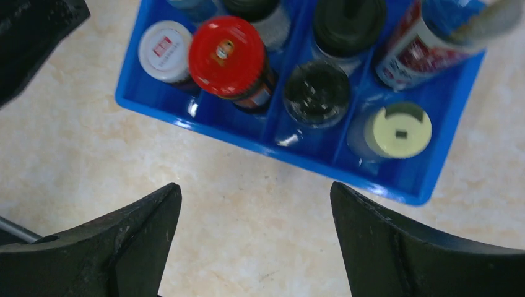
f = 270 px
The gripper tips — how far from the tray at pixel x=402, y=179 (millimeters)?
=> approximately 205 millimeters
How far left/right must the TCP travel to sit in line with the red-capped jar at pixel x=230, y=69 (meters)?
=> 0.022 meters to the left
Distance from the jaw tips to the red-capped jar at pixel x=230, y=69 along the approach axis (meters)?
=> approximately 0.111 meters
